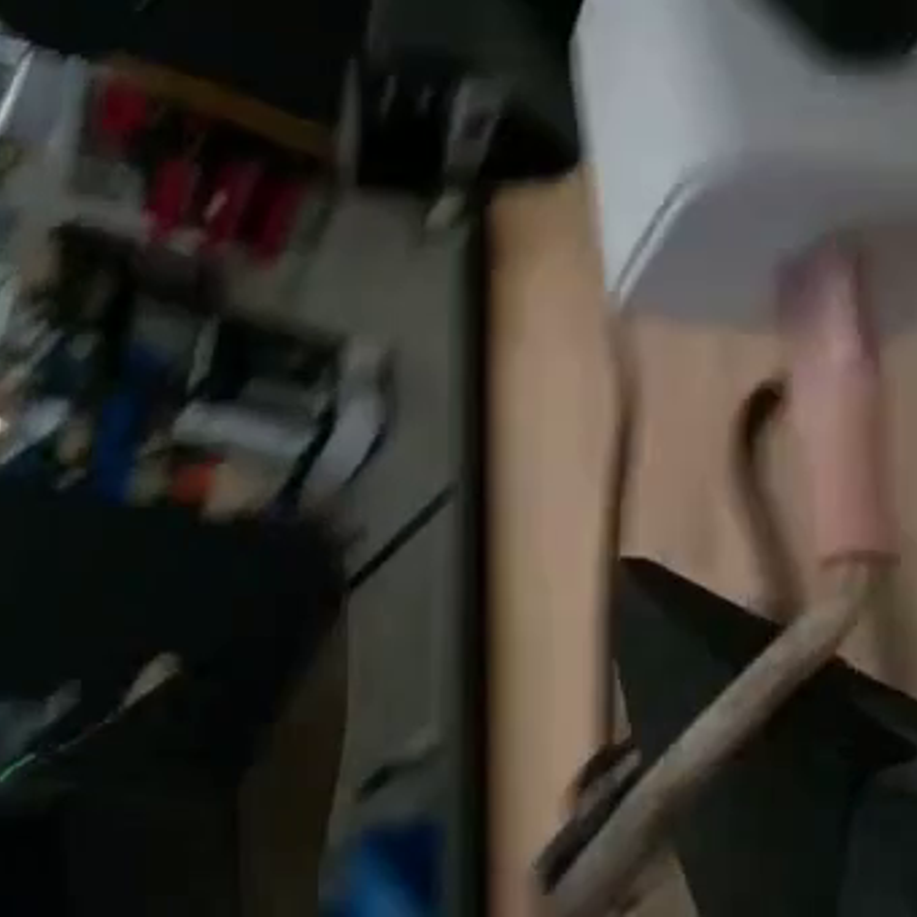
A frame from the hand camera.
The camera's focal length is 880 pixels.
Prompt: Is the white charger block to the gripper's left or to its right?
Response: right

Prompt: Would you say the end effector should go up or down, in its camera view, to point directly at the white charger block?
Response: up

